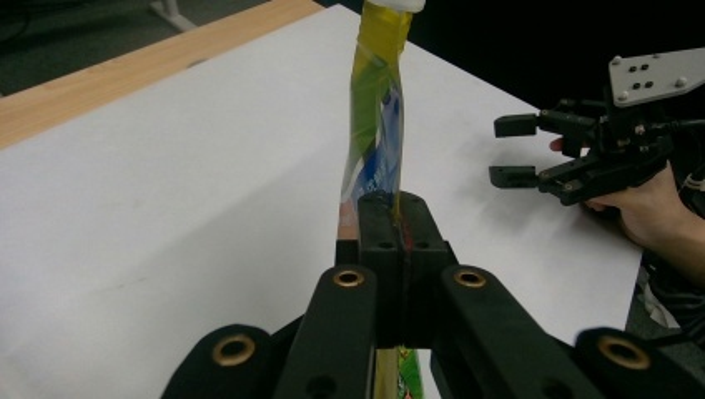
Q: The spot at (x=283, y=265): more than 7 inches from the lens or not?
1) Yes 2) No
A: 1)
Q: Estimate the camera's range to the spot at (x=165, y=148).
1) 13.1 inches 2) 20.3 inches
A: 1)
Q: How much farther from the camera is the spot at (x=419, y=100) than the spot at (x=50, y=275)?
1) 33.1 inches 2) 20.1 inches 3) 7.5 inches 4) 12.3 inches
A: 3)
